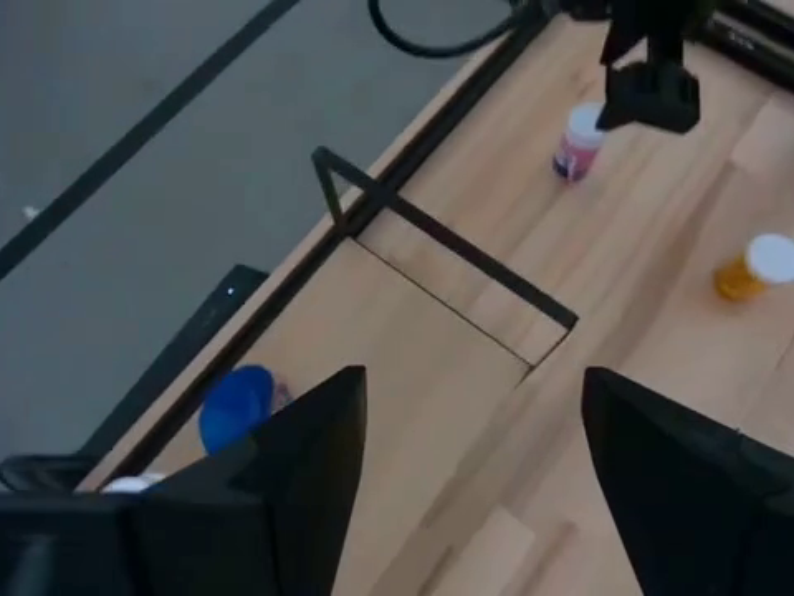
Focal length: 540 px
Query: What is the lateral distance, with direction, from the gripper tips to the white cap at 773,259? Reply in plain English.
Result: Relative to the jaws, the side-to-side position of the white cap at 773,259 is 277 mm right.
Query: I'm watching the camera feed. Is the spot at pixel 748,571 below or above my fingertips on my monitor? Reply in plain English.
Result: In the image, the spot at pixel 748,571 is below the fingertips.
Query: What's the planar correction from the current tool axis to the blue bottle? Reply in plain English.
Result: To center the blue bottle on the tool axis, the gripper moves 138 mm left and 125 mm down.
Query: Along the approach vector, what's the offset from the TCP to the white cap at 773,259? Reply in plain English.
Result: Looking down the gripper's axis, the fingertips are behind the white cap at 773,259 by 342 mm.
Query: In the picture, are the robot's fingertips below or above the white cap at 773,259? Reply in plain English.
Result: In the picture, the robot's fingertips are below the white cap at 773,259.
